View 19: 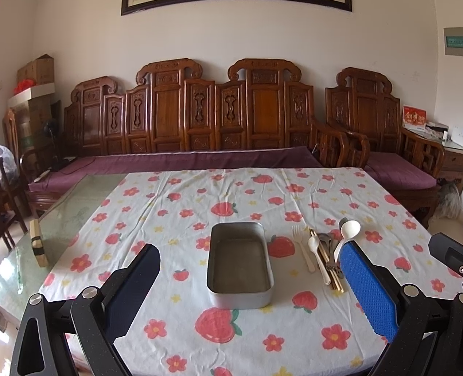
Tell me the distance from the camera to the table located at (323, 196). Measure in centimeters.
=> About 73 centimeters.
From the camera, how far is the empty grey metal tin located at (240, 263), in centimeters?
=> About 48 centimeters.
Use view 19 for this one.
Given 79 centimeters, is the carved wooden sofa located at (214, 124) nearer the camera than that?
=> No.
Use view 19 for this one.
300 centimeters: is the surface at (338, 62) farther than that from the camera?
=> No.
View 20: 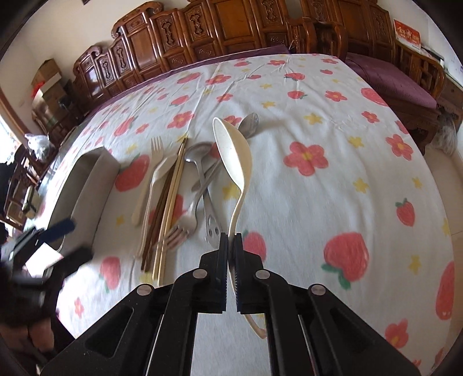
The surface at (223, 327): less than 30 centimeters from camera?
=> Yes.
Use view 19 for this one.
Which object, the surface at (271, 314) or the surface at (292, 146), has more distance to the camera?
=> The surface at (292, 146).
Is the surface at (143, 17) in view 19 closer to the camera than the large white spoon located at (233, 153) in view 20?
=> No.
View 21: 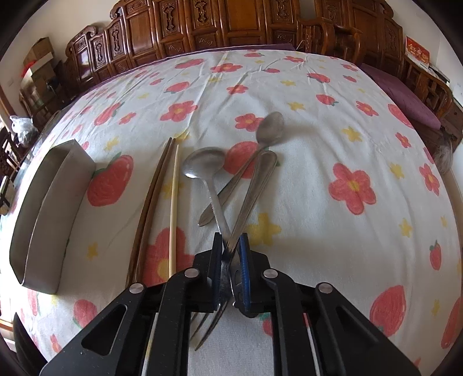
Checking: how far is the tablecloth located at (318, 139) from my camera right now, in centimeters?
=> About 18 centimeters.
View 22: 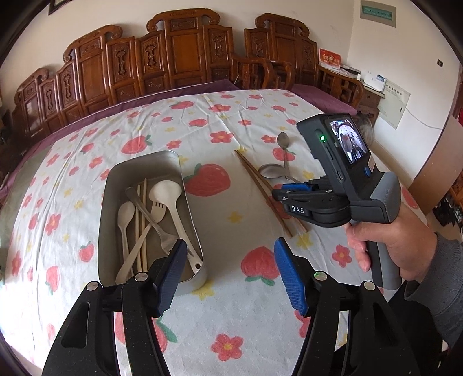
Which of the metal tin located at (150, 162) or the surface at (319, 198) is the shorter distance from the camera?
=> The surface at (319, 198).
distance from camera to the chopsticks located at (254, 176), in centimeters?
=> About 31 centimeters.
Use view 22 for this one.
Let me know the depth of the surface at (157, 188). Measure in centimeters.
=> About 25 centimeters.
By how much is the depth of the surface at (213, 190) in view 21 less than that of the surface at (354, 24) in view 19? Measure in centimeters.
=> 104 centimeters.
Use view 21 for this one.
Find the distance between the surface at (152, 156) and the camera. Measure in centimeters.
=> About 19 centimeters.
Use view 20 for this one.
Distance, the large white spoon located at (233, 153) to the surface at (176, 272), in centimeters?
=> About 13 centimeters.
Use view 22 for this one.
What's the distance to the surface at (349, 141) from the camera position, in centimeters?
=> About 14 centimeters.
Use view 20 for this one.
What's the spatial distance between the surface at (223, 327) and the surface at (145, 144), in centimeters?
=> About 32 centimeters.
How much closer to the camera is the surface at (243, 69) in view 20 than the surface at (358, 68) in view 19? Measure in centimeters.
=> 94 centimeters.
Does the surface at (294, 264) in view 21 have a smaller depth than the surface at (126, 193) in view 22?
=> Yes.
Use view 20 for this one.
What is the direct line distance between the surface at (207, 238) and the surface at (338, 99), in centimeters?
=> About 32 centimeters.
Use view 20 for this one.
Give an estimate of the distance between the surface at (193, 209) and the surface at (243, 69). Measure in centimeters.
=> About 42 centimeters.
